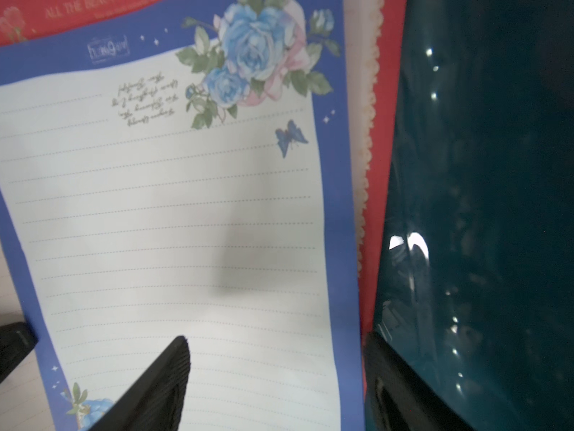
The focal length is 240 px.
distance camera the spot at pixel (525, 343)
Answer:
3.6 in
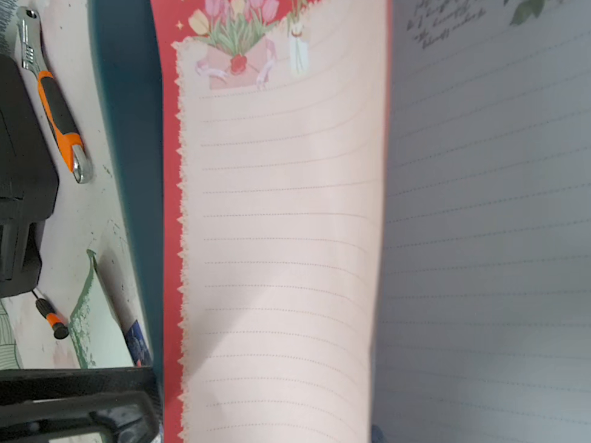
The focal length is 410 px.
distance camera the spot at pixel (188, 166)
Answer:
6.9 in
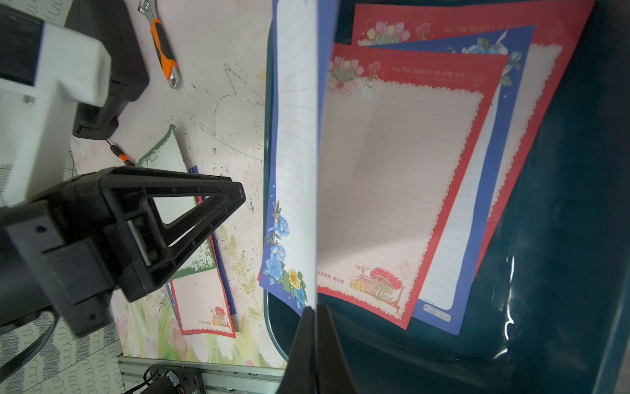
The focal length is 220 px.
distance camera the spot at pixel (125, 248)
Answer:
4.8 in
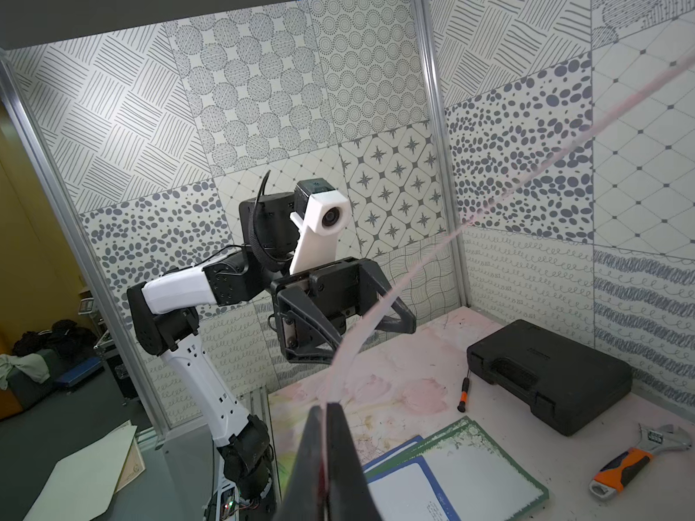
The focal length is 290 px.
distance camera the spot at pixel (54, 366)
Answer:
108.9 in
